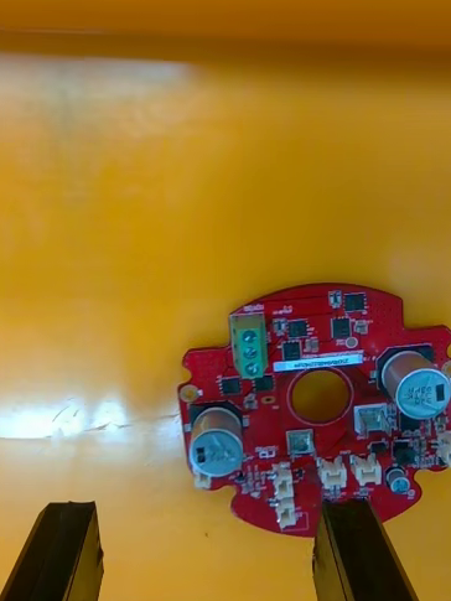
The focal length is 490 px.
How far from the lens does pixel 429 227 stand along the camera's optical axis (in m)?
0.15

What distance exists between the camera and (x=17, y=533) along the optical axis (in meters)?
0.19

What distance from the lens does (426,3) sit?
0.400 ft

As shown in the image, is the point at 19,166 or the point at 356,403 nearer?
the point at 19,166

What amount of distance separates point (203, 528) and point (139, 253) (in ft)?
0.38

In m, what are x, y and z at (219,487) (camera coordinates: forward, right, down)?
(0.178, -0.002, 0.068)

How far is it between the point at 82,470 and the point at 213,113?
13.4cm

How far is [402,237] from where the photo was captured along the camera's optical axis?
147 mm

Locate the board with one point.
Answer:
[324,404]

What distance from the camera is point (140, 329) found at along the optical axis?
0.518 ft

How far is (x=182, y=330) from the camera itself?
15.8 centimetres

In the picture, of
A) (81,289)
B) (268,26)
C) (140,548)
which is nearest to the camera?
(268,26)

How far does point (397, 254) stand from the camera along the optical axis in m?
0.15

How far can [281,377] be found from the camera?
161 mm

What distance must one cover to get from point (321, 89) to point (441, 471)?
0.14 meters

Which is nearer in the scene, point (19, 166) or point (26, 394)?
point (19, 166)

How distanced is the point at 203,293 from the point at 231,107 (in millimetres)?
56

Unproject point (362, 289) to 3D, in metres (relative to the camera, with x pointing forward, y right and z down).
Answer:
(0.152, 0.042, -0.003)
